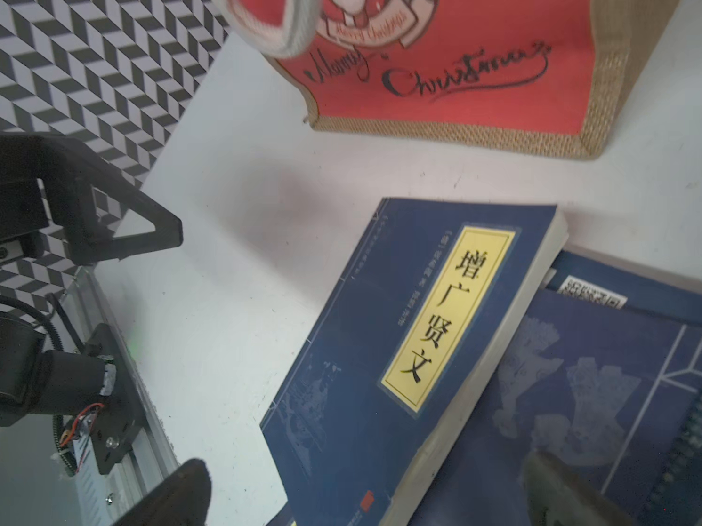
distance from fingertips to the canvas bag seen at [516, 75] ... 20.1 cm
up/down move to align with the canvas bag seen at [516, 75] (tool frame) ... 11.0 cm up
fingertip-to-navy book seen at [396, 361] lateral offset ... 2.7 cm right
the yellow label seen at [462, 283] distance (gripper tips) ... 10.0 cm
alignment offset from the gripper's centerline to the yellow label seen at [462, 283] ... 5.8 cm right, 2.3 cm up
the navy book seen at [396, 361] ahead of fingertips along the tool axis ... 6.8 cm
